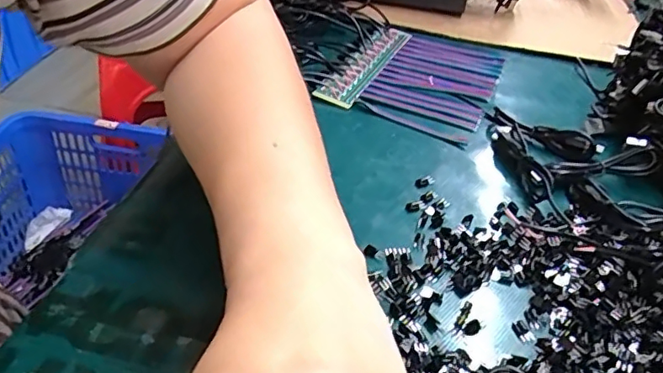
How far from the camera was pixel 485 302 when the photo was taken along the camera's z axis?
0.933 feet

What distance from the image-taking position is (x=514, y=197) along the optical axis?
34.9 cm

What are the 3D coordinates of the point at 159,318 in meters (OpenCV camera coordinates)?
(-0.083, 0.064, 0.267)

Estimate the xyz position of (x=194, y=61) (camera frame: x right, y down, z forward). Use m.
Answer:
(-0.075, -0.069, 0.305)

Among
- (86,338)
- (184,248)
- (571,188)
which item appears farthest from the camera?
(571,188)

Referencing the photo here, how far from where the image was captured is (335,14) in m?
0.506

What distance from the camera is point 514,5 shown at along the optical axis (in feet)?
1.935

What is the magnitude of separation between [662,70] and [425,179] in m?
0.185

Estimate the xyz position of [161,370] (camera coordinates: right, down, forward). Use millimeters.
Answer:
(-75, 81, 246)

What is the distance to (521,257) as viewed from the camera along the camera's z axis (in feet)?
0.997

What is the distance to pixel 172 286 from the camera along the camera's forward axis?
283mm

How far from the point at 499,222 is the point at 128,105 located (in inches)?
36.03

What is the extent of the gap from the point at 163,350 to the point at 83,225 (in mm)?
845

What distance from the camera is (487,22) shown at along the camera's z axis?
56.6 centimetres

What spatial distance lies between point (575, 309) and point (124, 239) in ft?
0.782

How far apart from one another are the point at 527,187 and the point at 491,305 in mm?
106

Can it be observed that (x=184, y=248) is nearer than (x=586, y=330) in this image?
No

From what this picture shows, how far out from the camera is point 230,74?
11.29 inches

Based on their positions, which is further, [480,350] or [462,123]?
[462,123]

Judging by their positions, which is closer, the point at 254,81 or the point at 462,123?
the point at 254,81

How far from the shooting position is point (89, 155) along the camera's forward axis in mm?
1091

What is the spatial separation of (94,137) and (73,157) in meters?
0.063

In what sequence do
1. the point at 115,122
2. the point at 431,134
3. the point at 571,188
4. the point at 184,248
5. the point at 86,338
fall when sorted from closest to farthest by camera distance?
1. the point at 86,338
2. the point at 184,248
3. the point at 571,188
4. the point at 431,134
5. the point at 115,122
